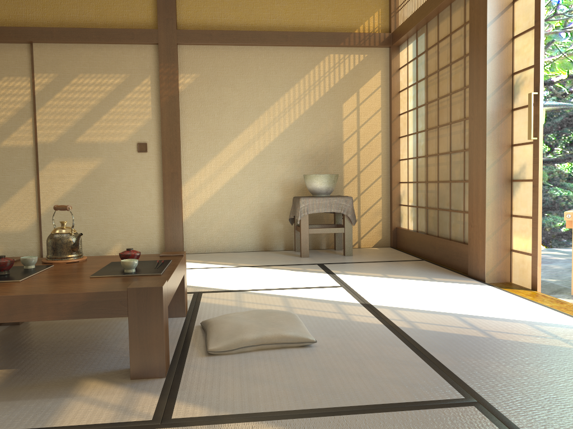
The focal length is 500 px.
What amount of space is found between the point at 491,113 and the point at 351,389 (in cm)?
250

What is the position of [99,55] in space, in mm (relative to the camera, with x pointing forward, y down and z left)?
(5175, -1660, 1946)

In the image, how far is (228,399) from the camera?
5.51ft

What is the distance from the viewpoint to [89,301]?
183 cm

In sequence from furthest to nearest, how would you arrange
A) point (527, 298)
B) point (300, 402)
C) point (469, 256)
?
point (469, 256), point (527, 298), point (300, 402)

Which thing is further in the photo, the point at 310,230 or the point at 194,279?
the point at 310,230

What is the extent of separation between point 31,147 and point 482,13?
443 cm

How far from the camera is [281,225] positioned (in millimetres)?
5494

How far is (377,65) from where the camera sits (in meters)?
5.51

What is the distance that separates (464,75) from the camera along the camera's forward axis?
13.0 feet

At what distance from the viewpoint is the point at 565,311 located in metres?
2.76

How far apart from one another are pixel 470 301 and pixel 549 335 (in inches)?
27.5

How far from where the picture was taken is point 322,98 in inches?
215

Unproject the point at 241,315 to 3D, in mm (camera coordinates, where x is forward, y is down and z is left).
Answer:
(2456, 500, 223)

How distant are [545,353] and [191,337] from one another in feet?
5.12

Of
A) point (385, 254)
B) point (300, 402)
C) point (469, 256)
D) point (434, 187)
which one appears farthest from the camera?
point (385, 254)

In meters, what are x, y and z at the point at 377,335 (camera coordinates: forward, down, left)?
(2.34, 0.57, -0.43)

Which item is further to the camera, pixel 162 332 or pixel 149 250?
pixel 149 250

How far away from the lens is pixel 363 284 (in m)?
3.55

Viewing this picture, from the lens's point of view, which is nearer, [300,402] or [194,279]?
[300,402]

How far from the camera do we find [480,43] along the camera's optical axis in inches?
139

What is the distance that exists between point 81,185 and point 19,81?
123 cm

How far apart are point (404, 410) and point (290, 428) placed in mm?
377
